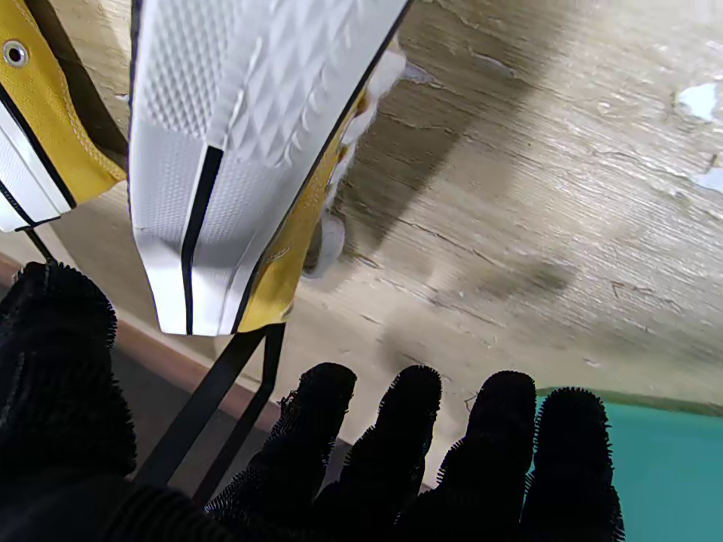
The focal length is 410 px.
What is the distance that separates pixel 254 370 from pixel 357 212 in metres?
0.261

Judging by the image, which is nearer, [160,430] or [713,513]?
[713,513]

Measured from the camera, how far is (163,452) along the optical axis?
186 mm

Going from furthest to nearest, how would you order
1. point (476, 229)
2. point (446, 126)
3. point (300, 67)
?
point (476, 229), point (446, 126), point (300, 67)

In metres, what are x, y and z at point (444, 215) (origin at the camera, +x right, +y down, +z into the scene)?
(0.030, -0.020, 0.155)

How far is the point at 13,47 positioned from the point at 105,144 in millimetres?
69

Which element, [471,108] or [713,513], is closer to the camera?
[471,108]

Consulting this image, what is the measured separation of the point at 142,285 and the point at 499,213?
313 millimetres

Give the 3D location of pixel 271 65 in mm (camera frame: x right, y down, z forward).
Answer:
(-12, -27, 55)

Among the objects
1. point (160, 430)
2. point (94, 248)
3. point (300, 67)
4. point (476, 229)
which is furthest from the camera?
point (160, 430)

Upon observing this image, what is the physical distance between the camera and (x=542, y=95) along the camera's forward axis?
0.113 metres

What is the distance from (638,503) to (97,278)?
17.03 inches

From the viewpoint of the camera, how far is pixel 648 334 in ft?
0.517

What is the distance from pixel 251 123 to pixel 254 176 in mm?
11

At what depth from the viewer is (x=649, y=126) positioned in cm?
10.9

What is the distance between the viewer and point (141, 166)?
6.5cm

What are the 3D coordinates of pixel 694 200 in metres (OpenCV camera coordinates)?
(0.088, -0.018, 0.117)

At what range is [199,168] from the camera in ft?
0.216

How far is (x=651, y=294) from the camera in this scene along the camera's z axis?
0.475 ft

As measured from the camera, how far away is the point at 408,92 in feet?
0.415

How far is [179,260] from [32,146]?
0.124 m

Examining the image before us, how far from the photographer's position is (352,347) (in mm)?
265

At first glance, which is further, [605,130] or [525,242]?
[525,242]
